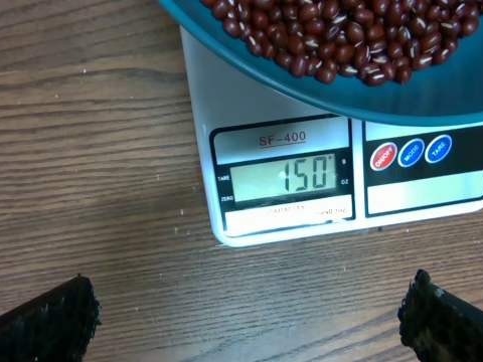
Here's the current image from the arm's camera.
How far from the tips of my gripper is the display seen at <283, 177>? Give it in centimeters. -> 7.7 cm
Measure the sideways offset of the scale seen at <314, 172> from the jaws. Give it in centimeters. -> Right 3.0 cm
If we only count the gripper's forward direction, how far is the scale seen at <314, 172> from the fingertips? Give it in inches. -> 3.1 in
